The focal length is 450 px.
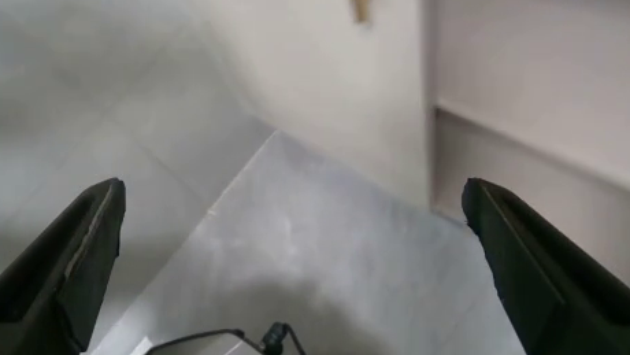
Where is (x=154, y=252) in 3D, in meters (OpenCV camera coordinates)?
(-0.421, 0.198, 1.141)

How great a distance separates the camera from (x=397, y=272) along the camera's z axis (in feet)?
3.46

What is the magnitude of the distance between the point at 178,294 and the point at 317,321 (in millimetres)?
403

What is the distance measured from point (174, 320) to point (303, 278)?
379 mm

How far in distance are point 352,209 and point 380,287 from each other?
20.5 centimetres

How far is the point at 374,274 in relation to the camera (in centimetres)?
106.9

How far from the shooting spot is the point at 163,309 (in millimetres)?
1197

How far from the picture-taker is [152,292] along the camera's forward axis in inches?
48.13

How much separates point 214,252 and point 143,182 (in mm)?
334

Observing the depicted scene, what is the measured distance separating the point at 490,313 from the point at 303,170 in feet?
1.85

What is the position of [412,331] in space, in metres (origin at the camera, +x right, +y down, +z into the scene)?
(0.213, 0.337, 0.999)

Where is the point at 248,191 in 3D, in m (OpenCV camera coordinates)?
(-0.187, 0.040, 1.266)

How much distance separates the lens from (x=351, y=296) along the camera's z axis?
42.06 inches

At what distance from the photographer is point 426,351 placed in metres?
0.98

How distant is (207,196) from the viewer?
1206mm

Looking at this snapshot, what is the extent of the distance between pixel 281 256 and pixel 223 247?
177mm

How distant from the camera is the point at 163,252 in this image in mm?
1172

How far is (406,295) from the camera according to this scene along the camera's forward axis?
102.9 cm
